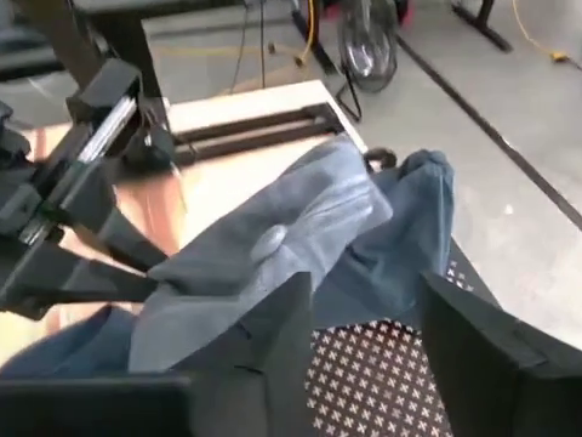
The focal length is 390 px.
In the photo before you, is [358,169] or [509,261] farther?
[509,261]

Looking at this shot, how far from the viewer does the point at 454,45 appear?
111.25 inches

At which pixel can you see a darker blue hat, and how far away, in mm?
(415, 231), 332 mm

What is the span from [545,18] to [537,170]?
2.04 m

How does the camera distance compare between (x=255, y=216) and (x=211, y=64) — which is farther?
(x=211, y=64)

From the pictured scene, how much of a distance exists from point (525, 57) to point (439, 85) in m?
0.84

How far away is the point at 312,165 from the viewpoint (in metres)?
0.19

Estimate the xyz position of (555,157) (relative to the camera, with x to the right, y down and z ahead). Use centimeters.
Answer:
(145.7, -33.8, 200.9)

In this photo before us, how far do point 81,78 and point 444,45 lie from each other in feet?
9.60

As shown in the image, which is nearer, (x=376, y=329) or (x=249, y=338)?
(x=249, y=338)

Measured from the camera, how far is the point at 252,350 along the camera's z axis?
6.5 cm

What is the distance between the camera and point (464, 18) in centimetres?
310.2

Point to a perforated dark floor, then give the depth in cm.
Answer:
[380,363], 34.6 cm

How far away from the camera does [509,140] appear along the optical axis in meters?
2.12

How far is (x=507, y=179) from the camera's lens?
1.92m

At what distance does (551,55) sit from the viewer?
2721mm

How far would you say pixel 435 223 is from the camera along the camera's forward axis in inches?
12.80

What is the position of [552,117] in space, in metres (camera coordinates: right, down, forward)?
(1.604, -0.623, 2.244)

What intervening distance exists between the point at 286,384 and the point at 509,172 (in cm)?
221.5
